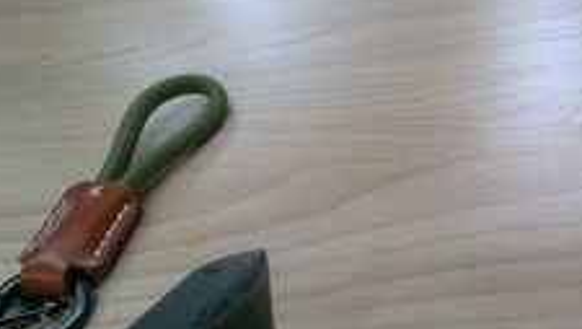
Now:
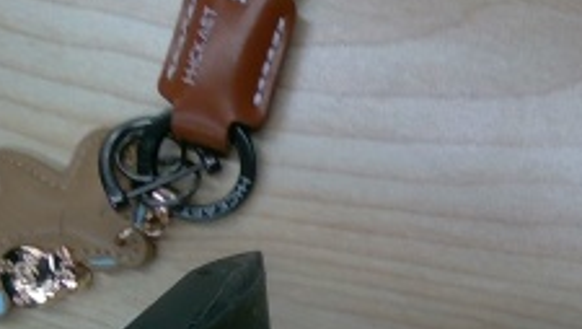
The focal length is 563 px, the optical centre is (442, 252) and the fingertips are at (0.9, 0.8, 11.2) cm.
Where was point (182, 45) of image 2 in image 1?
[47, 230]
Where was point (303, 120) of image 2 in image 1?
[138, 268]
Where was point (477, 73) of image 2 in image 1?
[278, 211]
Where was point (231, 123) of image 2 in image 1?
[72, 265]
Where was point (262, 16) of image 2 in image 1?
[111, 202]
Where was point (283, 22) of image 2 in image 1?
[128, 206]
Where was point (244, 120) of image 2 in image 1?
[84, 264]
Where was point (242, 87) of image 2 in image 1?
[87, 245]
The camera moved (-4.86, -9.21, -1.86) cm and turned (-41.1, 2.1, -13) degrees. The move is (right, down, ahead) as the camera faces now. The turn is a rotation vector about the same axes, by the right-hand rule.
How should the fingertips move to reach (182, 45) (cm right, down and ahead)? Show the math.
In image 1: (47, 230)
Lens distortion: small
With the camera's turn undone = (47, 230) rotated by (41.1, -2.1, 13) degrees = (-104, -457)
Parallax in y = -457 - 45 = -502 px
Pixels from centre = -457 - 252 = -709 px
Depth = (focal length · move down - pixels from centre · move ahead) / parallax = (563 · (-9.21) - (-709) · (-1.86)) / (-502) = (-5185.23 - 1318.74) / (-502) = -6503.97 / (-502) = 13.0 cm
Right of the camera = (x - centre x) · depth / focal length = (182 - 442) · 13.0 / 563 = -6.0 cm
Down from the camera = (y - centre y) · depth / focal length = (45 - 252) · 13.0 / 563 = -4.8 cm
From the fingertips = (right, down, depth) - fingertips = (-6.0, -4.8, 13.0) - (0.9, 0.8, 11.2) = (-6.9, -5.6, 1.8) cm
Between the fingers? no
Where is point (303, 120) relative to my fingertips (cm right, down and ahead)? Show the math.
In image 1: (138, 268)
Lens distortion: small
With the camera's turn undone = (138, 268) rotated by (41.1, -2.1, 13) degrees = (56, -332)
Parallax in y = -332 - 120 = -452 px
Pixels from centre = -332 - 252 = -584 px
Depth = (focal length · move down - pixels from centre · move ahead) / parallax = (563 · (-9.21) - (-584) · (-1.86)) / (-452) = (-5185.23 - 1086.24) / (-452) = -6271.47 / (-452) = 13.9 cm
Right of the camera = (x - centre x) · depth / focal length = (303 - 442) · 13.9 / 563 = -3.4 cm
Down from the camera = (y - centre y) · depth / focal length = (120 - 252) · 13.9 / 563 = -3.3 cm
From the fingertips = (right, down, depth) - fingertips = (-3.4, -3.3, 13.9) - (0.9, 0.8, 11.2) = (-4.3, -4.1, 2.7) cm
Between the fingers? no
